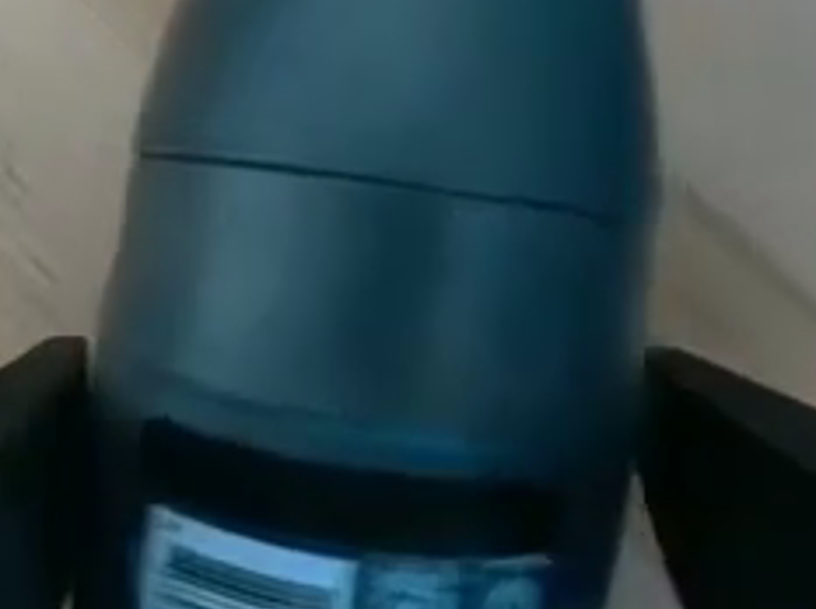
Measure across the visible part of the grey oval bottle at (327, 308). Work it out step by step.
Real size ≈ 4.3 cm
Edges: (104, 294), (643, 329)
Size in the image = √((643 − 104)² + (329 − 294)²) = 540 px
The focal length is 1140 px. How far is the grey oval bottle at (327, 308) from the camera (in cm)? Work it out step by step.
Distance from the camera = focal length × real size / size in the image = 1140 × 4.3 / 540 = 9.1 cm
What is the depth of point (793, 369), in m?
0.122
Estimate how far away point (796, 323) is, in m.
0.124
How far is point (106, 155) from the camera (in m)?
0.127
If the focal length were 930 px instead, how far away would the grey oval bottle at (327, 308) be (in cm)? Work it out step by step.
Distance from the camera = focal length × real size / size in the image = 930 × 4.3 / 540 = 7.4 cm
